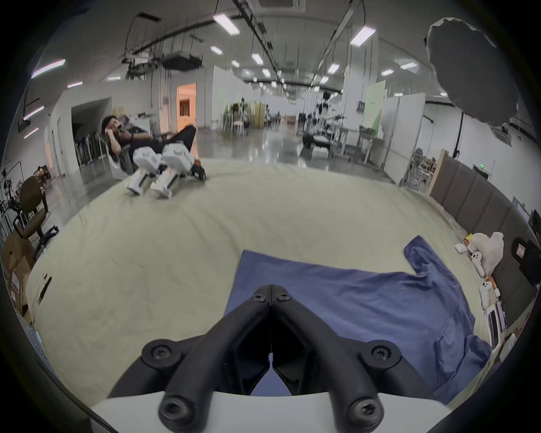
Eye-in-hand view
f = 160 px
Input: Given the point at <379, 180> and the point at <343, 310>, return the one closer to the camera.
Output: point at <343, 310>
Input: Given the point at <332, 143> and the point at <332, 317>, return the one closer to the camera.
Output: point at <332, 317>
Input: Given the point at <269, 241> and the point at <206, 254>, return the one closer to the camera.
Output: point at <206, 254>
